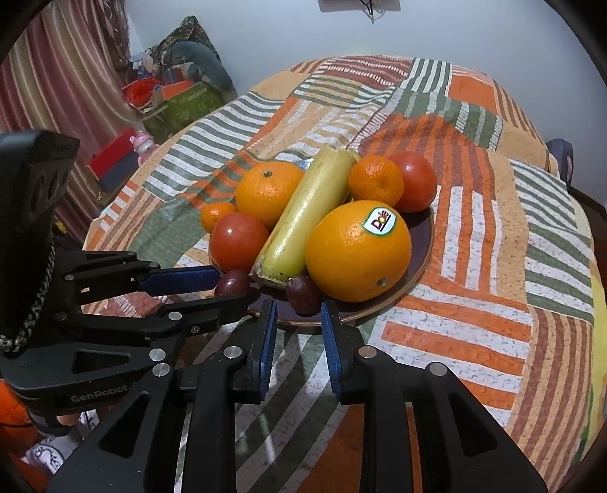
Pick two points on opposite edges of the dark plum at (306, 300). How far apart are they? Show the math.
True size ≈ 2.7 cm
Edge pixels: (291, 277), (316, 314)
Size in pixels = √((316 − 291)² + (314 − 277)²) = 45 px
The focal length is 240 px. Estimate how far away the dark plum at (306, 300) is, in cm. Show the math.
Depth = focal length × true size / size in pixels = 240 × 2.7 / 45 = 14.4 cm
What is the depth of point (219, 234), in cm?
16.0
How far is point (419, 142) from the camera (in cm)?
25.1
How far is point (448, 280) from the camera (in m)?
0.146
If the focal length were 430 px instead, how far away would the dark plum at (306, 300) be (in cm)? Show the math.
Depth = focal length × true size / size in pixels = 430 × 2.7 / 45 = 25.8 cm
